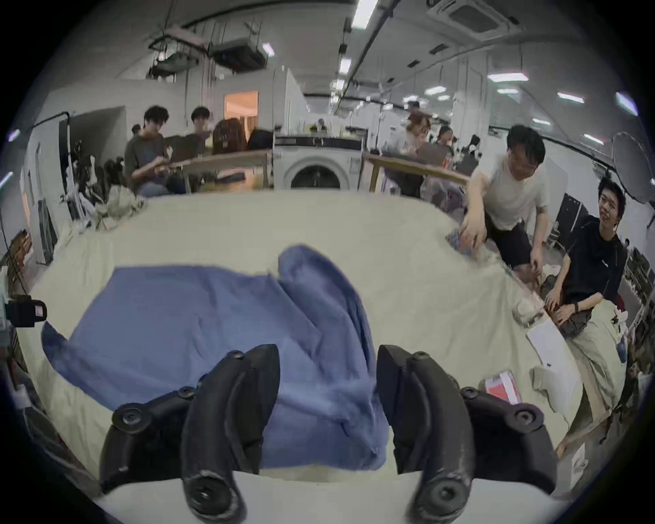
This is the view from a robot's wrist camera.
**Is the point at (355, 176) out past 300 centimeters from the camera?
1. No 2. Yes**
1.

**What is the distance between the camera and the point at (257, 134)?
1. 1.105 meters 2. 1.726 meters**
1.

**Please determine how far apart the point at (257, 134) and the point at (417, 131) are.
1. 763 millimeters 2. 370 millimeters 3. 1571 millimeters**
3.

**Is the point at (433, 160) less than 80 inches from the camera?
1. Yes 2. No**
1.

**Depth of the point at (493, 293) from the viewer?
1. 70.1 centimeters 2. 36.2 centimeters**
2.

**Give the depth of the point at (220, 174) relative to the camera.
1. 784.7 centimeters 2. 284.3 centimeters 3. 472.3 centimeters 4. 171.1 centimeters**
4.

